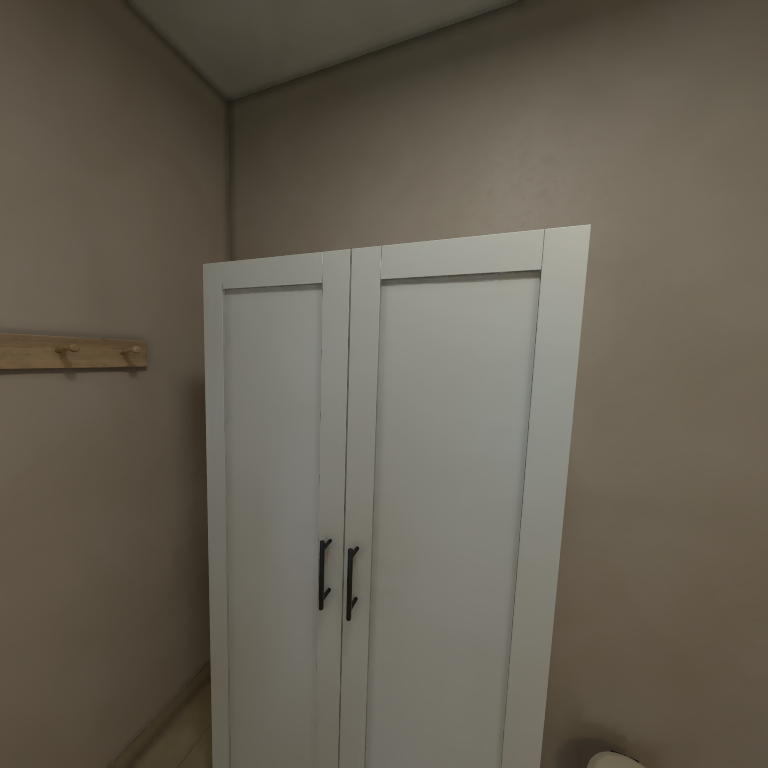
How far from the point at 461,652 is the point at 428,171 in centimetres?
136.9

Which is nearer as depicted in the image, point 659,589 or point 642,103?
point 642,103

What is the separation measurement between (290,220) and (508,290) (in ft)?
3.43

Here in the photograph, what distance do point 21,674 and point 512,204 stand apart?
196.5 centimetres

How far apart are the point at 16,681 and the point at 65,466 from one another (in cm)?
57.3

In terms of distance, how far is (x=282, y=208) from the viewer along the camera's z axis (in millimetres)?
1240

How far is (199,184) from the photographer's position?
1.20m

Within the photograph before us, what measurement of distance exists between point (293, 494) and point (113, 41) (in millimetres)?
1473

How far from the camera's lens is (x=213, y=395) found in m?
0.83

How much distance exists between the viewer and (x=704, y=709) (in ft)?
2.84

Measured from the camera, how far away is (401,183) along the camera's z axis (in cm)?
106.0

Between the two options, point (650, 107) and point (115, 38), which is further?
point (115, 38)

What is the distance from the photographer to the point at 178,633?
123.7cm

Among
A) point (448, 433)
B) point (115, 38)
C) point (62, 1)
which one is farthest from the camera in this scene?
point (115, 38)

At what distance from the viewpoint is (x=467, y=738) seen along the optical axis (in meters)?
0.65

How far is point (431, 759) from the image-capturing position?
2.239ft

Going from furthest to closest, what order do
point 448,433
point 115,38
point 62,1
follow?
point 115,38
point 62,1
point 448,433

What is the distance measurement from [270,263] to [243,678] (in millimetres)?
1186

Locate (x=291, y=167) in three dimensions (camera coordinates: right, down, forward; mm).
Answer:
(-378, -884, 1211)

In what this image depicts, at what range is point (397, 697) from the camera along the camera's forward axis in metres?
0.70

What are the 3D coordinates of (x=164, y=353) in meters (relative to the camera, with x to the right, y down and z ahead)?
(-0.823, -0.114, 1.112)

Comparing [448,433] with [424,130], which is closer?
[448,433]

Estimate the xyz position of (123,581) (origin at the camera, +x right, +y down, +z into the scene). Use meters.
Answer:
(-0.907, 0.688, 1.033)
